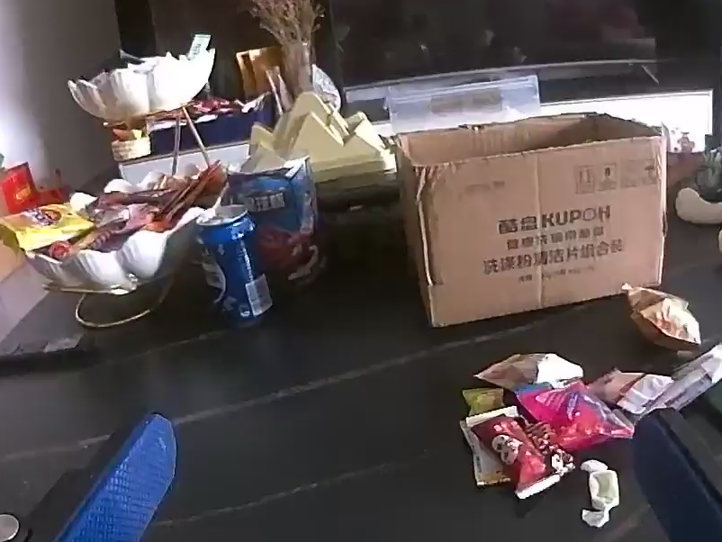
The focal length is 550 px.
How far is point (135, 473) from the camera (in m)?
0.090
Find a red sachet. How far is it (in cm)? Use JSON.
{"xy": [572, 412], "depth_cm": 33.4}
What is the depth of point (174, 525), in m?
0.311
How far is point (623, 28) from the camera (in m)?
1.752
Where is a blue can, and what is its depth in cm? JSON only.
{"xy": [227, 233], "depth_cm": 50.4}
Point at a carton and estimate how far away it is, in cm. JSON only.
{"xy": [532, 213], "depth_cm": 45.0}
